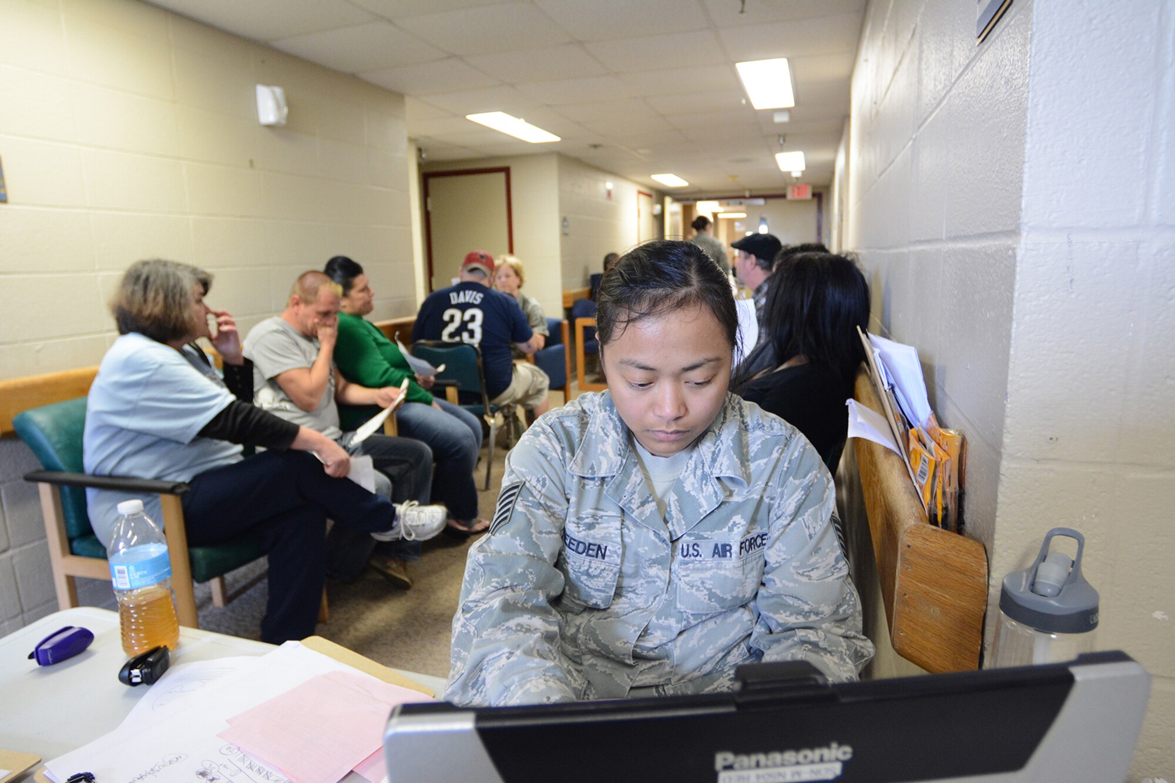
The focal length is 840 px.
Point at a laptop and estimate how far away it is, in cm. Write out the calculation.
Location: (801, 733)
Edges: (384, 745), (1142, 716)
Apparent span = √((1142 − 384)² + (745 − 716)²) = 759 px
Actual span ≈ 32.5 cm
Distance from the camera = focal length × actual span ÷ apparent span = 840 × 32.5 ÷ 759 = 36.0 cm
